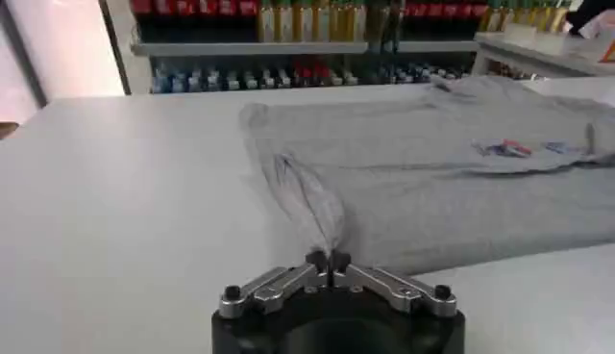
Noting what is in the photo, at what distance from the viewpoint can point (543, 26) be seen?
1.388 m

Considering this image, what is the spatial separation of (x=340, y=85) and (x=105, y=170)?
3.805 feet

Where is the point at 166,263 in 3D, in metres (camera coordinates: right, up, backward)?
(-0.092, -0.053, -0.204)

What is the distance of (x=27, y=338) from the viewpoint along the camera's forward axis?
16.0cm

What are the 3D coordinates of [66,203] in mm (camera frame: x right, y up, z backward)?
(-189, -17, -246)

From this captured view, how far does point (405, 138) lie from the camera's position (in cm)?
37.8

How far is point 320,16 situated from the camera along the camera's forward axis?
117.6 centimetres

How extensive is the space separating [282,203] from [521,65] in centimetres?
113.0

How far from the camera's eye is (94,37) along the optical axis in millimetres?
1573

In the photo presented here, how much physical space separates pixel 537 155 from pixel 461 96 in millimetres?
195

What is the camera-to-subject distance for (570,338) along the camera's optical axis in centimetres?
17.7

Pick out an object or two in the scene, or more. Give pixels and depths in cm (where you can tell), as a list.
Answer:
- grey cloth (322,225)
- shirt (432,184): 29.9 cm

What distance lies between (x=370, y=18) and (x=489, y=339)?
4.133 ft

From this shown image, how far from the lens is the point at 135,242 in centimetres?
21.6

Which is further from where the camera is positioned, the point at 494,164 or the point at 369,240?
the point at 494,164

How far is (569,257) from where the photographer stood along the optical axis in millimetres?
229

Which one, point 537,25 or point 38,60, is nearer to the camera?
point 537,25

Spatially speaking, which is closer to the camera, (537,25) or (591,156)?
(591,156)
